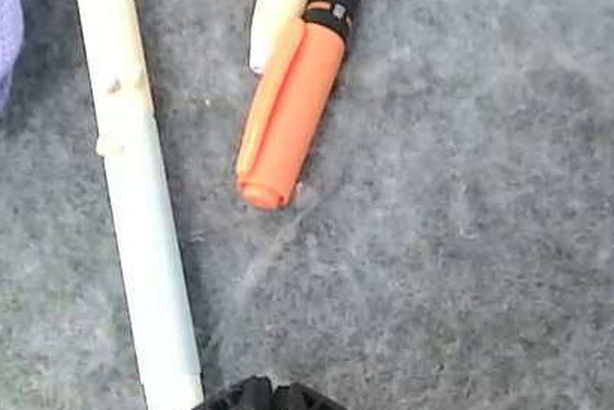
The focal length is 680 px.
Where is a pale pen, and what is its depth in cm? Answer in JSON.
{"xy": [136, 184], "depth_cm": 13.8}
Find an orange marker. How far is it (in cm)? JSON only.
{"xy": [307, 80], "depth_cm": 14.1}
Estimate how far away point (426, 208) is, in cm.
14.7
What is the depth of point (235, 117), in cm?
15.0
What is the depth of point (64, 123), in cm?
14.9
